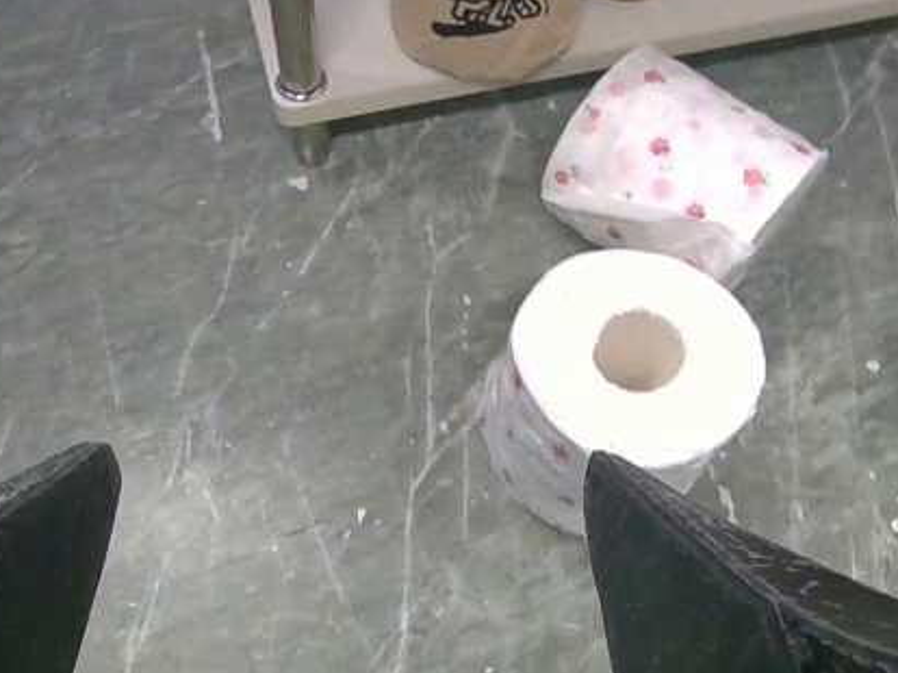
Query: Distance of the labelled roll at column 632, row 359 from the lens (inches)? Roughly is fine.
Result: About 15 inches.
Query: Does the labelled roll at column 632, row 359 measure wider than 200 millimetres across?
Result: no
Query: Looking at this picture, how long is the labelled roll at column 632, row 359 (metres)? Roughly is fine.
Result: Roughly 0.15 metres.
